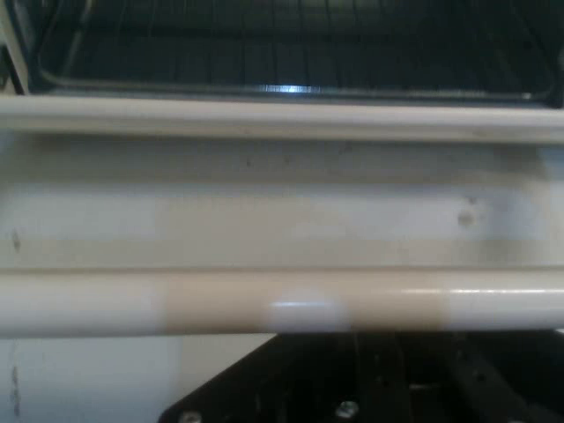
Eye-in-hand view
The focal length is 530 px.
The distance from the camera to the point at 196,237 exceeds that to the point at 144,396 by 6 centimetres.
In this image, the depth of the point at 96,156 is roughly 39 centimetres.
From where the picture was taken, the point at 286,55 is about 47 centimetres away.
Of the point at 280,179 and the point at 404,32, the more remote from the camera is the point at 404,32.
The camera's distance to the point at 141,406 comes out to 28 centimetres.
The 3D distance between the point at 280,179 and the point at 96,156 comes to 13 centimetres.
